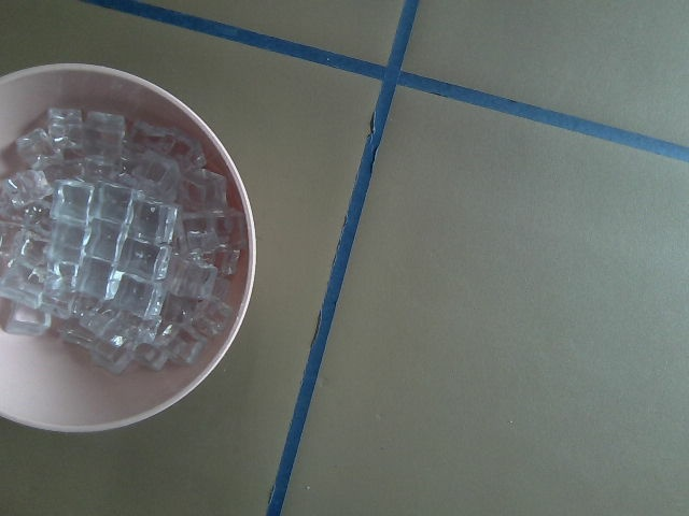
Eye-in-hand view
(1) Can you estimate how far the ice at (x=102, y=258) is from the surface at (x=179, y=296), in millimeters? No need to be exact. Format: JSON
Solution: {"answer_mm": 53}
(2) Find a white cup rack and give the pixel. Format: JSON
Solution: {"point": null}
